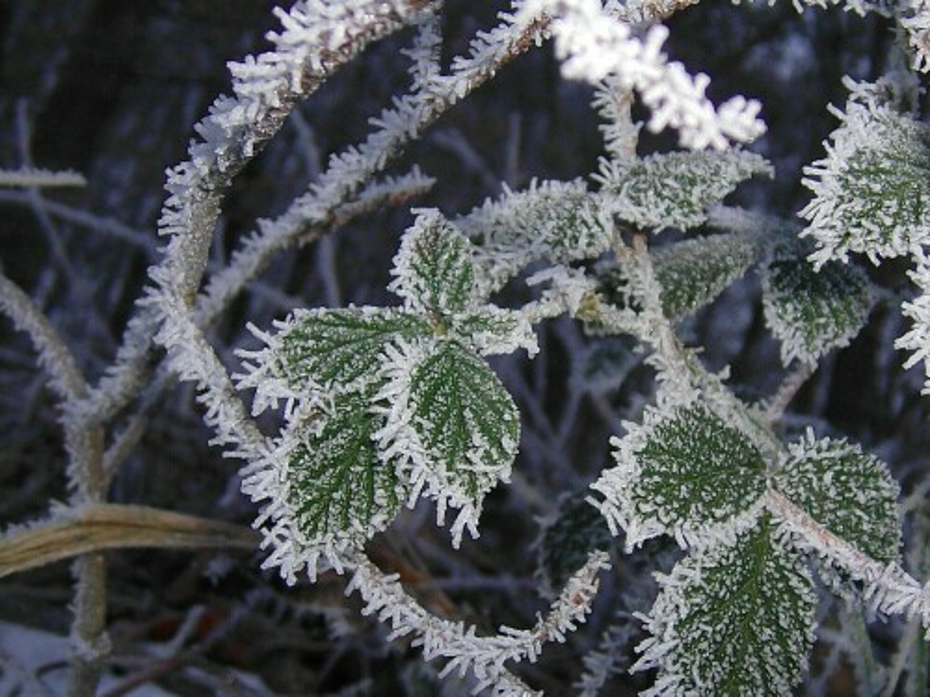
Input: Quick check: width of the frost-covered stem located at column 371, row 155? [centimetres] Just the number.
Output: 0.7
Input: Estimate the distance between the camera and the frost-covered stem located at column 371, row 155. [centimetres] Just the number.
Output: 33.2
